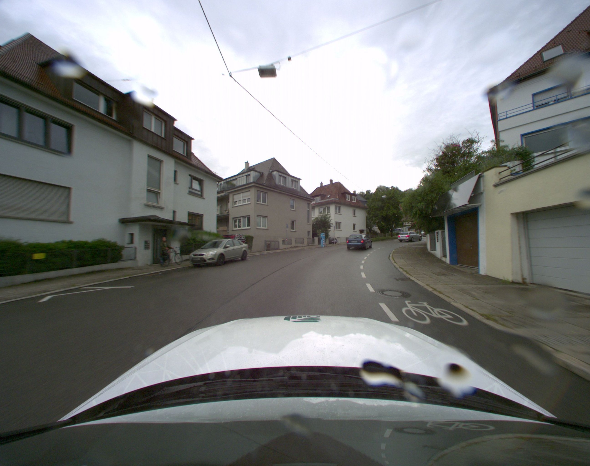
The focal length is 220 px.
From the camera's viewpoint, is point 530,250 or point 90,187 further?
point 90,187

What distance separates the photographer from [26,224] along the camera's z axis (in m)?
8.92

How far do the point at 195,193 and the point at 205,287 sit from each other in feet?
45.5

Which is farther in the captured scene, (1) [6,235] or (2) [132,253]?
(2) [132,253]

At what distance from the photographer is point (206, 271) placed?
9.98 meters

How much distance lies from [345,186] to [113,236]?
1646 inches

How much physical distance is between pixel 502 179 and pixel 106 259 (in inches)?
664

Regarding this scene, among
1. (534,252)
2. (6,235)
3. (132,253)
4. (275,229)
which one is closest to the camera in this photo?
(534,252)

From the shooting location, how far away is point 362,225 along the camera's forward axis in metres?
46.7

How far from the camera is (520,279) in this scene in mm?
6351

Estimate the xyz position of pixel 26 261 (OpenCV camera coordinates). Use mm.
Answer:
(-10453, 1123, 8469)

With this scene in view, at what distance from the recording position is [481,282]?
6.42m

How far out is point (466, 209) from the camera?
8800mm

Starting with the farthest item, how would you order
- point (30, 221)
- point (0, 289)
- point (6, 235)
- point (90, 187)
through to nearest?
point (90, 187), point (30, 221), point (6, 235), point (0, 289)

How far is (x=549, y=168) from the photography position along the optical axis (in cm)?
535

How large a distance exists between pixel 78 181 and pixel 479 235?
17414mm

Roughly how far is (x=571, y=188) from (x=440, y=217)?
8020 millimetres

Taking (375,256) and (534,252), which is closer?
(534,252)

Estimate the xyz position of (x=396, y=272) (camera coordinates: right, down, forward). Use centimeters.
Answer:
(384, 159, 870)

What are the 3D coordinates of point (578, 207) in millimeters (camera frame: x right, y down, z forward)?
(6384, -539, 5044)

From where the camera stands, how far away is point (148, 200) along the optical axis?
14.0 metres

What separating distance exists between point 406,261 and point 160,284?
11.1 meters

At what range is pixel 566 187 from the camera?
4940 mm
